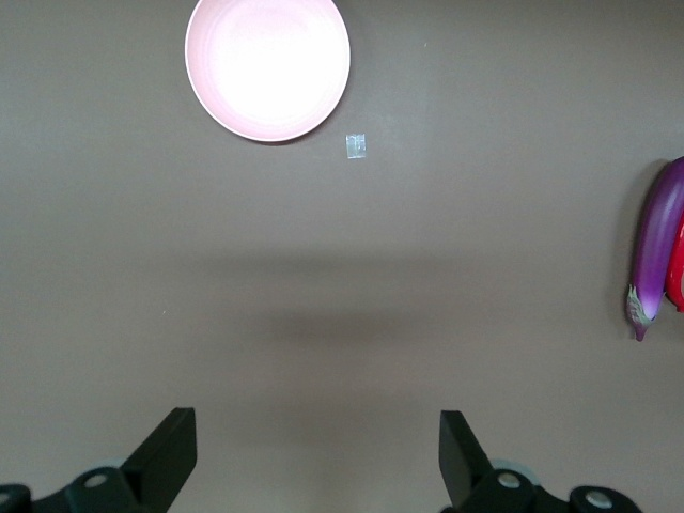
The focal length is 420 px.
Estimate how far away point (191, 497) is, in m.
0.633
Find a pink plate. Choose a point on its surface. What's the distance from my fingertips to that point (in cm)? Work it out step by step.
Where the fingertips would meet: pixel (319, 417), depth ≈ 16.4 cm
Pink plate: pixel (268, 66), depth ≈ 51.4 cm
Ahead = object depth - fingertip depth = 51.4 - 16.4 = 35.0 cm
Right of the fingertips ≈ -8.5 cm
Down from the fingertips ≈ -30.4 cm
Distance = sqrt(ahead^2 + right^2 + down^2) = sqrt(35.0^2 + (-8.5)^2 + (-30.4)^2) = 47.1 cm
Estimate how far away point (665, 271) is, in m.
0.557
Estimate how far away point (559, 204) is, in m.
0.555
